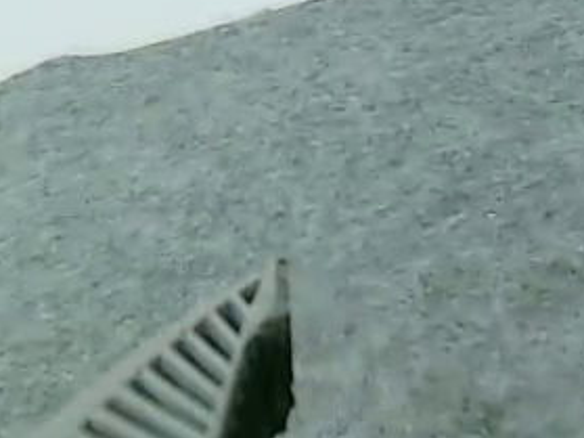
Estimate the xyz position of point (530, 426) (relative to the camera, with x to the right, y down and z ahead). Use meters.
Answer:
(0.065, 0.056, 0.258)

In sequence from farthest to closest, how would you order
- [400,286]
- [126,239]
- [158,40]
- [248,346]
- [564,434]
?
1. [158,40]
2. [126,239]
3. [400,286]
4. [564,434]
5. [248,346]

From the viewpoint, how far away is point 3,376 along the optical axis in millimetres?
324

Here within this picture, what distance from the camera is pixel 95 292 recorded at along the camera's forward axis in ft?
1.124

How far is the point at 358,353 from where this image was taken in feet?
0.957

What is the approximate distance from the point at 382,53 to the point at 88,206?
0.457 ft

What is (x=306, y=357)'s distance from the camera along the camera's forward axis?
296mm

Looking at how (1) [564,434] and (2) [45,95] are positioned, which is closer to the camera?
(1) [564,434]

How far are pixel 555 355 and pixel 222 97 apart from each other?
7.92 inches

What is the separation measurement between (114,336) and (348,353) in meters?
0.082

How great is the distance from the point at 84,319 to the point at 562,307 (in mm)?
159

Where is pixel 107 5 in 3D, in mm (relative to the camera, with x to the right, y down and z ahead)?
(-88, -102, 454)

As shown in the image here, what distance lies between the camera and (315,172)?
361mm

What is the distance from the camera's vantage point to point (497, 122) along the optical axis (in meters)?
0.357

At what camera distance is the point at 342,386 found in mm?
284

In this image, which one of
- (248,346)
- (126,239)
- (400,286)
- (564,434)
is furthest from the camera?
(126,239)

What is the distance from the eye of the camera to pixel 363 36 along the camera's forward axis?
1.394 ft

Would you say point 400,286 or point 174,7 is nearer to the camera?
point 400,286

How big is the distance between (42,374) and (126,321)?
3.0 cm

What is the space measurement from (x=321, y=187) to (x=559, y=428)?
13.4 cm

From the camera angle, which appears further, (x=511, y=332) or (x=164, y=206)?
(x=164, y=206)

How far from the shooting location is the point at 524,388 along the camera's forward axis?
268 millimetres

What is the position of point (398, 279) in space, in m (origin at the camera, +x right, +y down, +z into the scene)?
(0.035, 0.020, 0.310)
